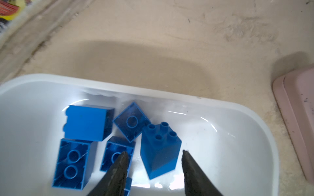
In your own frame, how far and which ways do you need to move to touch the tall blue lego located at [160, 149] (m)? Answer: 0.004 meters right; 0.006 meters up; 0.005 meters forward.
